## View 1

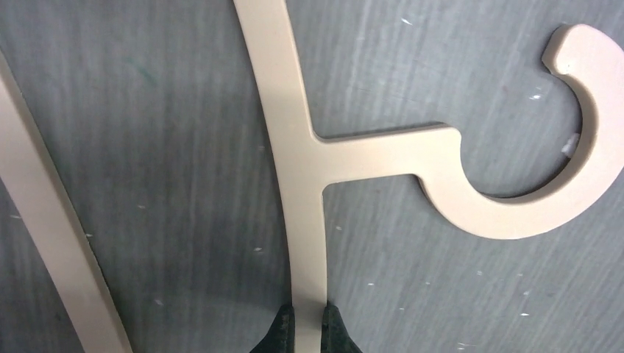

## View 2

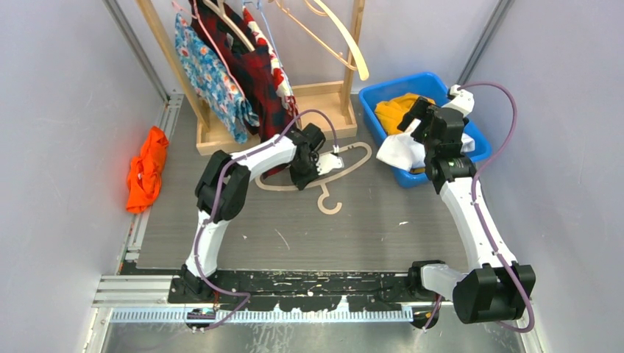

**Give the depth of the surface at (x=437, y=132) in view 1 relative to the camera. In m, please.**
0.108

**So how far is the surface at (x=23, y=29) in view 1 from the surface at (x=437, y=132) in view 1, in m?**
0.126

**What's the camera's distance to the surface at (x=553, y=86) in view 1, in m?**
0.109

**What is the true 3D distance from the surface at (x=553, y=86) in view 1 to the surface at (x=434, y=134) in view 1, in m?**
0.045

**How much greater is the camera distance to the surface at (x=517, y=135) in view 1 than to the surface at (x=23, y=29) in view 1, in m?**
0.031

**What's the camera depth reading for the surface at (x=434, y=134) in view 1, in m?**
0.108

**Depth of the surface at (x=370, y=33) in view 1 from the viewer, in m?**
0.093

